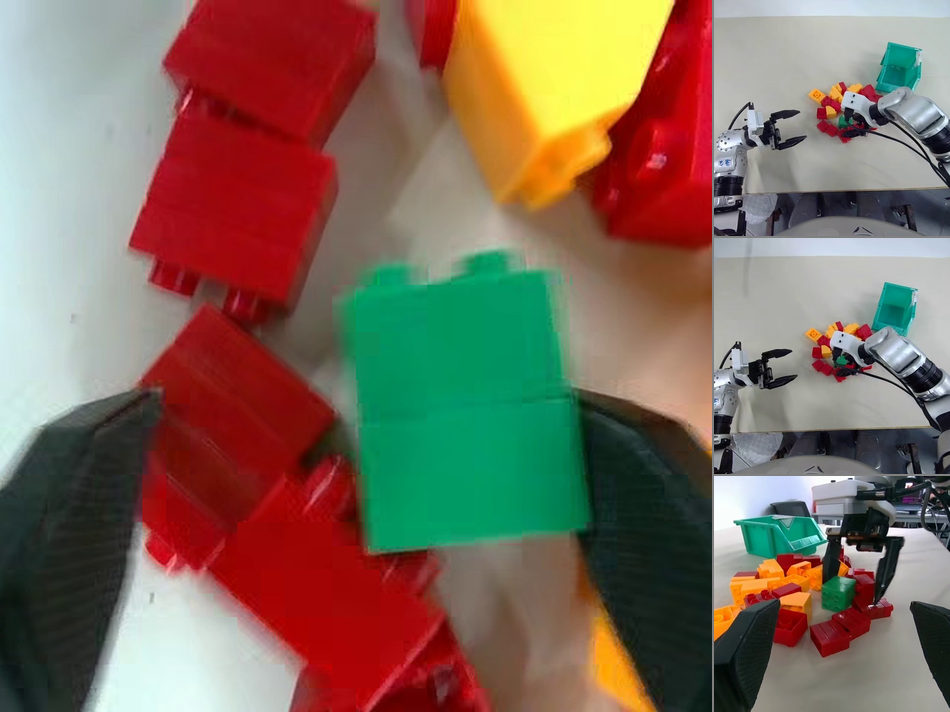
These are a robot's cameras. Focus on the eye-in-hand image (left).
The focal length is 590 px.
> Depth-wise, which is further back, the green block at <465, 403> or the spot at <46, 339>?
spot at <46, 339>
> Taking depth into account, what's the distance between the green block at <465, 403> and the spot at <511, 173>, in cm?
4.0
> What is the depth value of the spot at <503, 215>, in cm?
11.0
